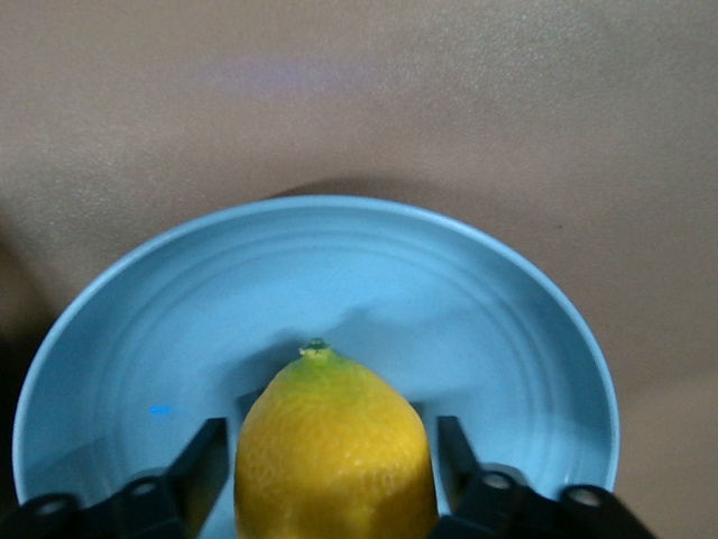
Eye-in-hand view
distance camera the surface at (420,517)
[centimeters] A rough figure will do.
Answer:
Its depth is about 11cm.
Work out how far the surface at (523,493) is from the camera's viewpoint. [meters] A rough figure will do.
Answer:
That's 0.11m.
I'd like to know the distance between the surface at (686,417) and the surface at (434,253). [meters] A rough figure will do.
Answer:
They're about 0.13m apart.
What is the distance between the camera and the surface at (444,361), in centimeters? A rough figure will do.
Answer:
15cm, roughly.
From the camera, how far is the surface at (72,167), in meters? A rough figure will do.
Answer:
That's 0.13m.
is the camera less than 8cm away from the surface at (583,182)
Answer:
No.
